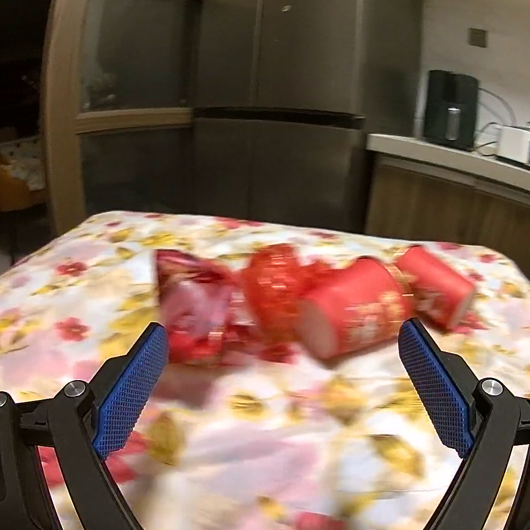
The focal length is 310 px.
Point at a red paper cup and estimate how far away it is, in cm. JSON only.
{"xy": [359, 309], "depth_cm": 22.1}
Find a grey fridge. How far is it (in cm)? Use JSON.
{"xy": [308, 48], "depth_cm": 77.4}
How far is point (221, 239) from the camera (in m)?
0.43
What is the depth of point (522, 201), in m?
0.66
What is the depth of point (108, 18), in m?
0.77
